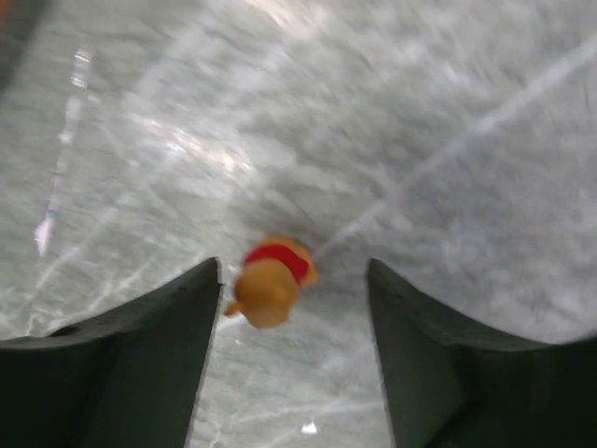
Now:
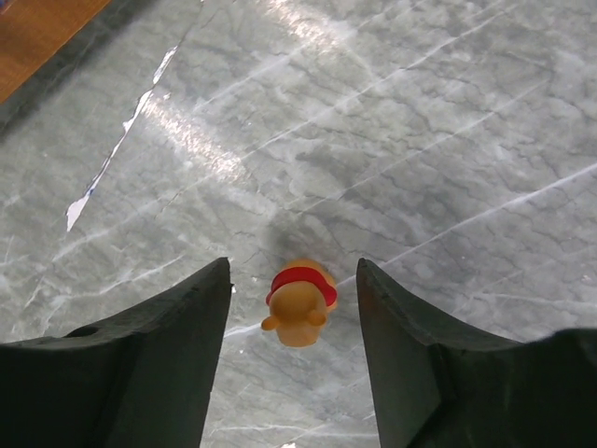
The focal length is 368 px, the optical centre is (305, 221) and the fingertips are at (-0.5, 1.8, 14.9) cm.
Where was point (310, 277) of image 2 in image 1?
[276, 253]
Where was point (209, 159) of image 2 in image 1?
[153, 153]
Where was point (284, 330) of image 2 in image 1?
[251, 312]
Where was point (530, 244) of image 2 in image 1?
[510, 169]
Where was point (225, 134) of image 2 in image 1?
[161, 124]
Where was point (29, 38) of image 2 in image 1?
out of view
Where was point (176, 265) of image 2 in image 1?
[151, 268]
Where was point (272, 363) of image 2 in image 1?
[271, 348]
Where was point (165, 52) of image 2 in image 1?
[77, 52]
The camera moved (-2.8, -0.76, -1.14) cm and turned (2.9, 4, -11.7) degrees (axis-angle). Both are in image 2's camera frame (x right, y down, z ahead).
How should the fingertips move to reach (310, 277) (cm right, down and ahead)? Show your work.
Same point in image 1: (276, 253)
Lens distortion: small
With the camera's turn undone = (276, 253) rotated by (-2.9, -4, 11.7) degrees = (242, 263)
Parallax in x = 242 - 310 = -68 px
Pixels from centre = 242 - 305 = -63 px
Depth = (focal length * move right - pixels from centre * move ahead) / parallax = (368 * (-2.8) - (-63) * (-1.14)) / (-68) = (-1030.4 - 71.82) / (-68) = -1102.22 / (-68) = 16.2 cm
Right of the camera = (x - centre x) * depth / focal length = (310 - 305) * 16.2 / 368 = 0.2 cm
Down from the camera = (y - centre y) * depth / focal length = (277 - 221) * 16.2 / 368 = 2.5 cm
Offset = (right, down, depth) - fingertips = (0.2, 2.5, 16.2) - (-0.5, 1.8, 14.9) = (0.7, 0.7, 1.3) cm
Would the fingertips close on that exact spot? maybe
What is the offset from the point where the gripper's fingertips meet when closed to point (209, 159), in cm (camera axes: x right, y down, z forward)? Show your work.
Same point in image 1: (153, 153)
Lens distortion: small
With the camera's turn undone = (153, 153) rotated by (-2.9, -4, 11.7) degrees = (140, 138)
Parallax in x = 140 - 209 = -69 px
Pixels from centre = 140 - 305 = -165 px
Depth = (focal length * move right - pixels from centre * move ahead) / parallax = (368 * (-2.8) - (-165) * (-1.14)) / (-69) = (-1030.4 - 188.1) / (-69) = -1218.5 / (-69) = 17.7 cm
Right of the camera = (x - centre x) * depth / focal length = (209 - 305) * 17.7 / 368 = -4.6 cm
Down from the camera = (y - centre y) * depth / focal length = (159 - 221) * 17.7 / 368 = -3.0 cm
Offset = (right, down, depth) - fingertips = (-4.6, -3.0, 17.7) - (-0.5, 1.8, 14.9) = (-4.1, -4.8, 2.8) cm
Would the fingertips close on that exact spot? no
